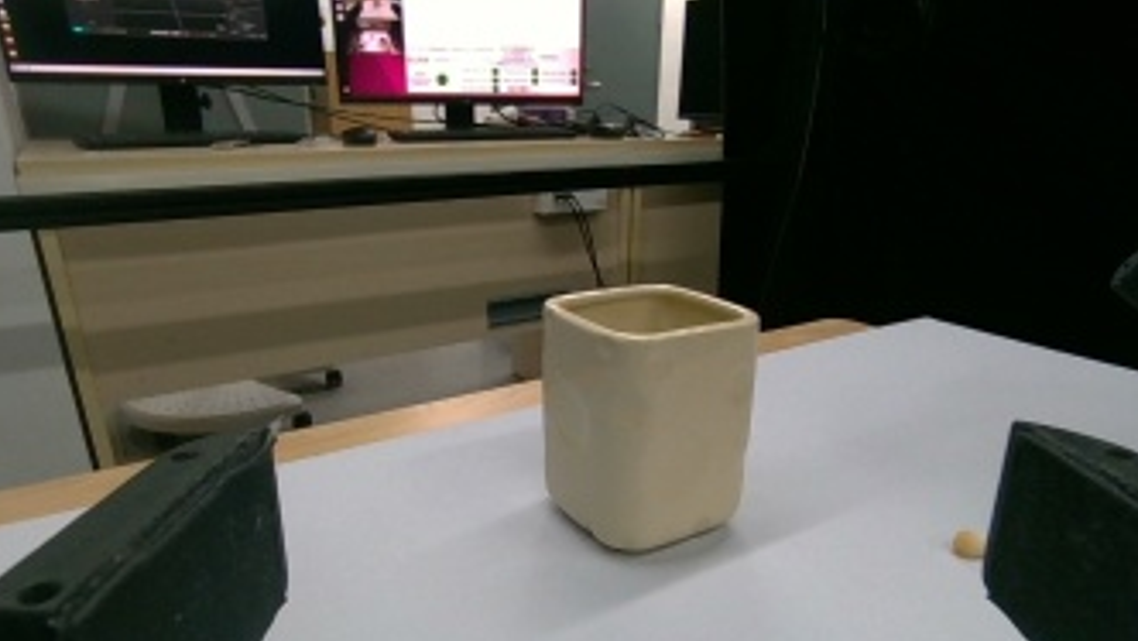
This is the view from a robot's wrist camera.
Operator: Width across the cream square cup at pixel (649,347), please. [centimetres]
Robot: 9.7
